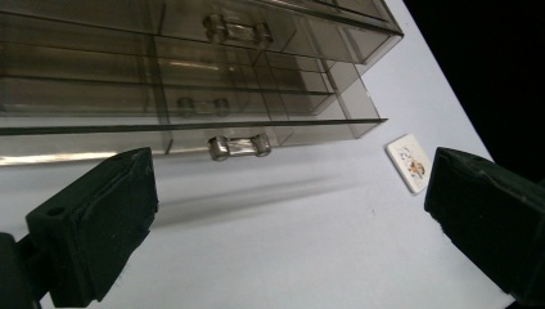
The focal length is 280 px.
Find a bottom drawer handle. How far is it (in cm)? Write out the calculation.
Location: (239, 147)
Opposite edges: (208, 148), (270, 146)
Span in the image = √((270 - 208)² + (148 - 146)²) = 62 px
Actual span ≈ 3.4 cm
Distance = focal length × actual span / span in the image = 280 × 3.4 / 62 = 15.4 cm
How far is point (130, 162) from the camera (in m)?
0.077
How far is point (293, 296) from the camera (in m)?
0.186
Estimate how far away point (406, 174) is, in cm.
29.0
